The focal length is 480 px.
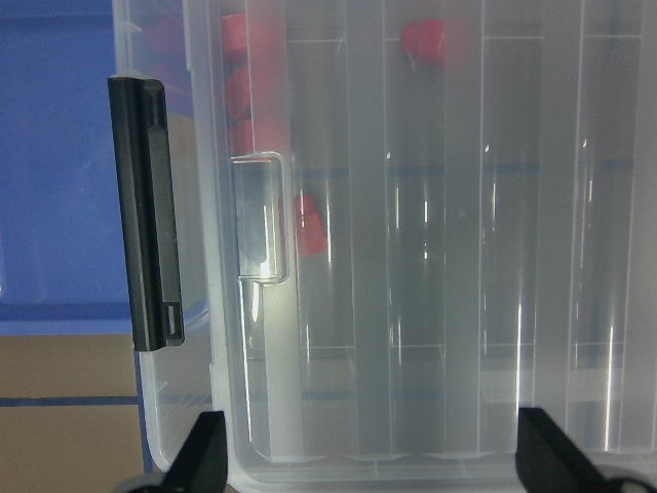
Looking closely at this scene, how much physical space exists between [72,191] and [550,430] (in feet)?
1.61

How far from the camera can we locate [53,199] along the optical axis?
48.4 cm

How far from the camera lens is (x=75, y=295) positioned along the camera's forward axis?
498mm

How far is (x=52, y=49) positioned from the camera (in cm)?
46.2

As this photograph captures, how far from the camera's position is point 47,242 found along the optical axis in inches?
19.30

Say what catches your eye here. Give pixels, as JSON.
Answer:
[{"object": "lid", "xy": [462, 258]}]

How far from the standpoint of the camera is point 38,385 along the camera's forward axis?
0.52 meters

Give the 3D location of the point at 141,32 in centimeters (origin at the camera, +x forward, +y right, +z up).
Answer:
(31.3, -12.5, 14.2)

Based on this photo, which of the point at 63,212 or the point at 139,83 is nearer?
the point at 139,83

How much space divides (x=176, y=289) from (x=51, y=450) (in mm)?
351

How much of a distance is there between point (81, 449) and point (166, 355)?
0.925 ft

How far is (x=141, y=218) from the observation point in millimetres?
307

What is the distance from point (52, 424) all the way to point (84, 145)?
30.8 cm

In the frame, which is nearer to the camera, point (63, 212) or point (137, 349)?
point (137, 349)

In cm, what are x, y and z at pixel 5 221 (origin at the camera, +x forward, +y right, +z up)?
(48.8, -33.5, 2.8)

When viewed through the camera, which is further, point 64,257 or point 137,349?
point 64,257

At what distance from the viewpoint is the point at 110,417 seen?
0.52 metres

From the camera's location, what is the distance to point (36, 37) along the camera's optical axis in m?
0.46
